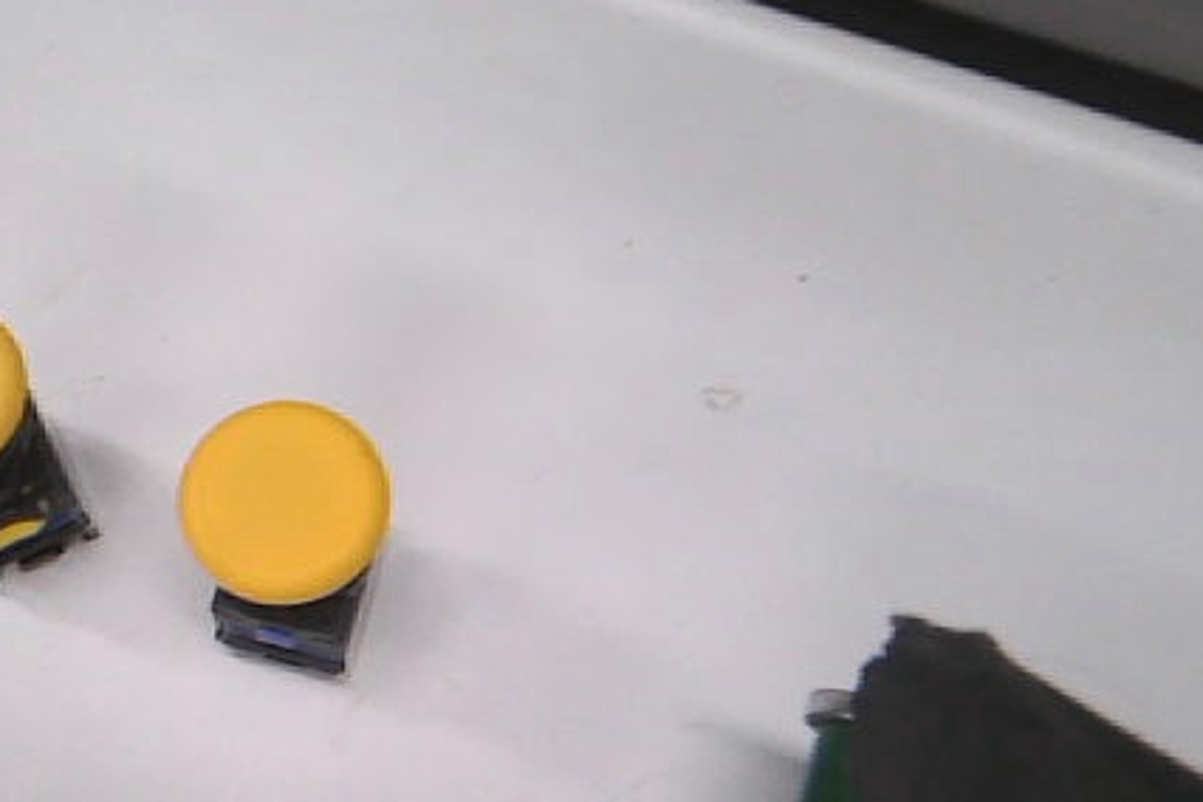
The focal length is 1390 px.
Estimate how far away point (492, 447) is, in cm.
33.4
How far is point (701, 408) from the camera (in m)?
0.34
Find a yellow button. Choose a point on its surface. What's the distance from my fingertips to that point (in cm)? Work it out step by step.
Where the fingertips would meet: pixel (395, 800), depth ≈ 11.6 cm
Yellow button: pixel (280, 492), depth ≈ 24.4 cm
Forward = object depth − fingertip depth = 24.4 − 11.6 = 12.8 cm
Right of the fingertips ≈ -2.1 cm
Down from the fingertips ≈ -1.8 cm
Distance = √(forward² + right² + down²) = √(12.8² + (-2.1)² + (-1.8)²) = 13.1 cm
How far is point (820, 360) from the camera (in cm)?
34.6
